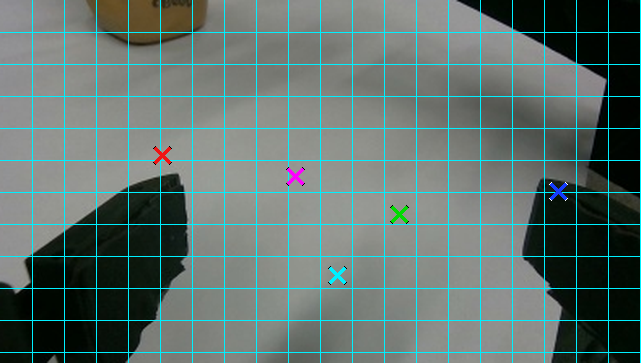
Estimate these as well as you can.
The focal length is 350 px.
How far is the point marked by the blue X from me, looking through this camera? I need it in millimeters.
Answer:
About 77 millimeters
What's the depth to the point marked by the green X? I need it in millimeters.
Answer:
About 211 millimeters
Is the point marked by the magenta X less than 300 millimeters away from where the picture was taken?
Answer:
Yes
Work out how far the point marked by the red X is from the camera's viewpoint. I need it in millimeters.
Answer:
About 197 millimeters
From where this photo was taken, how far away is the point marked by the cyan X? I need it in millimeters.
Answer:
About 176 millimeters
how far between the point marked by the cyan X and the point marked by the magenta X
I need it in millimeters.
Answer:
About 65 millimeters
